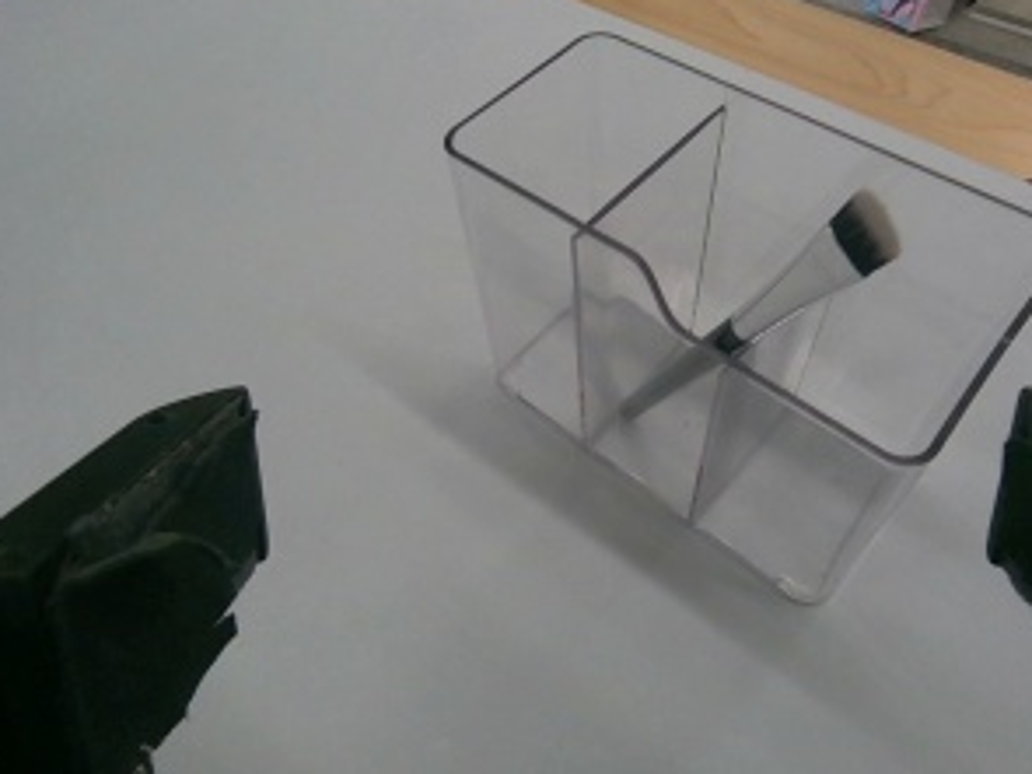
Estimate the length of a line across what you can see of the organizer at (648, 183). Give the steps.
Physical size ~ 11.4 cm
Edges: (584, 446), (813, 123)
Size in the image = sqrt((813 - 584)**2 + (446 - 123)**2) = 396 px
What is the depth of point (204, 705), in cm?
20.9
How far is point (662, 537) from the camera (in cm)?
22.9
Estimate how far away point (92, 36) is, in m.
0.41
